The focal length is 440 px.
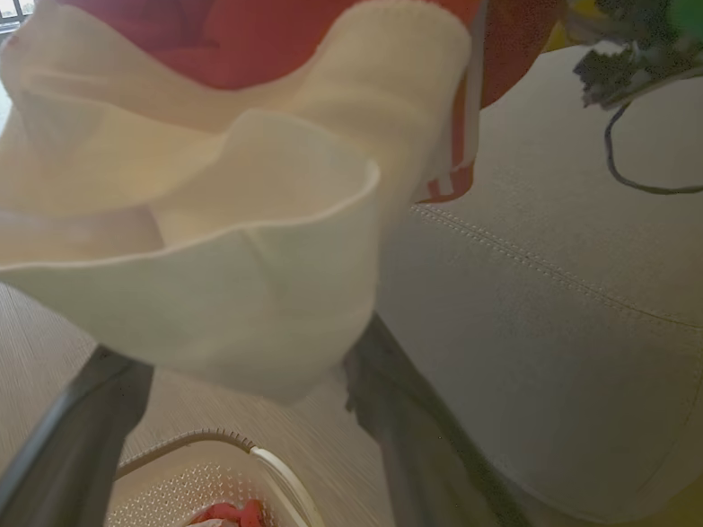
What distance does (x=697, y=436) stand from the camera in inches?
15.59

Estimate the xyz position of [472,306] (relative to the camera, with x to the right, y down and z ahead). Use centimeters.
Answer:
(11.2, 4.1, 45.3)

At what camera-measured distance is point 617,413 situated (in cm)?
39.8

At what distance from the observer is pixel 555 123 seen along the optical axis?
564 mm

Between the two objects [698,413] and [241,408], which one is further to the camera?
[241,408]

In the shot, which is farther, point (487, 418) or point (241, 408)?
point (241, 408)

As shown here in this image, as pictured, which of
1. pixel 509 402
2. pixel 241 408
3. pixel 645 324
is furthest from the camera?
pixel 241 408

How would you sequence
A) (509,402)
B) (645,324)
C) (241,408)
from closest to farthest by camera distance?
(645,324) → (509,402) → (241,408)

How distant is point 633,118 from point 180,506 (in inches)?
27.59

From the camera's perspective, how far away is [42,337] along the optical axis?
0.692m

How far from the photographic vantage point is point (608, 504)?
45.3 cm

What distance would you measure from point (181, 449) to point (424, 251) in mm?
322

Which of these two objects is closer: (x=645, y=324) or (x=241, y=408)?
(x=645, y=324)

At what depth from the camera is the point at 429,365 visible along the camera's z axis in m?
0.522

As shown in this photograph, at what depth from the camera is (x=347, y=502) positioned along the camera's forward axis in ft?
1.860

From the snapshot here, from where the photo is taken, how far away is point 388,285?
1.710ft

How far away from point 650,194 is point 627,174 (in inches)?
1.38

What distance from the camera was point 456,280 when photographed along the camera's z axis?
0.459m

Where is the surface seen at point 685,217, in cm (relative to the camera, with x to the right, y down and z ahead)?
(28.2, -4.0, 42.8)

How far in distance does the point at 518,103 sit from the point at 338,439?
0.509m

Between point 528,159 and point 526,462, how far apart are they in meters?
0.305

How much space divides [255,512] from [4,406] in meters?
0.446

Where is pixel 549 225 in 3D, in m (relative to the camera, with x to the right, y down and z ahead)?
(0.171, -0.034, 0.430)
